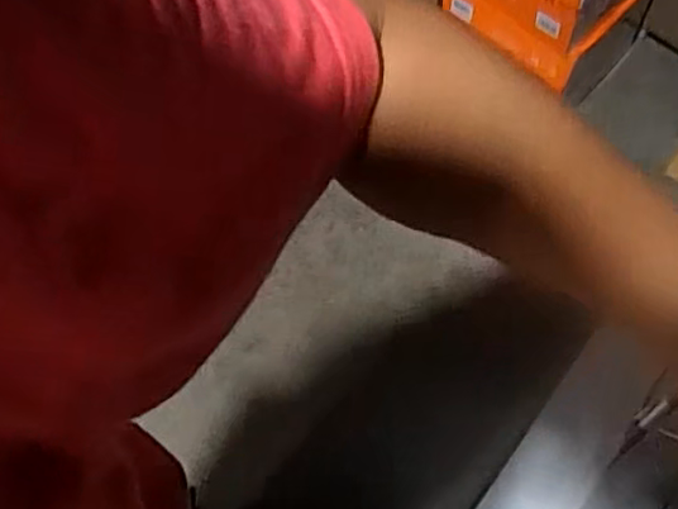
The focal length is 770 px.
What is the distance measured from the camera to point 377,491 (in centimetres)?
129.6

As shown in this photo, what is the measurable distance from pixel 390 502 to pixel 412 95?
1102mm

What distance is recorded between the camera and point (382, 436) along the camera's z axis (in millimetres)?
1332

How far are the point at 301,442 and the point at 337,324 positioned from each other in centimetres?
20.9

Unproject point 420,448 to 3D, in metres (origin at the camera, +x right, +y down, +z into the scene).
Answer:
(0.139, 0.325, 1.308)

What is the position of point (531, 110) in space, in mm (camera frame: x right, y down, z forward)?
(74, -55, 286)

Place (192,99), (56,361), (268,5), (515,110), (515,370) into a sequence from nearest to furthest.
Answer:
(56,361), (192,99), (268,5), (515,110), (515,370)

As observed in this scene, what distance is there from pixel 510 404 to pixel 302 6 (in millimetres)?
1131

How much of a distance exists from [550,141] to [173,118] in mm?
150

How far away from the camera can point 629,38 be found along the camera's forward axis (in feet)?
6.165

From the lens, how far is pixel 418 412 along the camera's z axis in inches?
52.41

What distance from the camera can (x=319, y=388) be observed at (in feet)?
4.539

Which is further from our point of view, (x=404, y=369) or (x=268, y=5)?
(x=404, y=369)

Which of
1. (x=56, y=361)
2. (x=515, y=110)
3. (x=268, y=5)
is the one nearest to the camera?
(x=56, y=361)

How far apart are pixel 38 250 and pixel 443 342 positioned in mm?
1220

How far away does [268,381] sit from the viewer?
139.8cm

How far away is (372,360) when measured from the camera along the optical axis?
1.379 metres

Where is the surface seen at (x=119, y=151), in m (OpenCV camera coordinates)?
(-0.051, -0.024, 0.187)

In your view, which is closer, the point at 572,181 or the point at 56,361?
the point at 56,361

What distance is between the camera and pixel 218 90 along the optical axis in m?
0.218

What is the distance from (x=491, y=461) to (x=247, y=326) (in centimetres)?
48.1

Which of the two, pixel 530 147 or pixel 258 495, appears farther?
pixel 258 495

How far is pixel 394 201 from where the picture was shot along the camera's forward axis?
0.315 meters
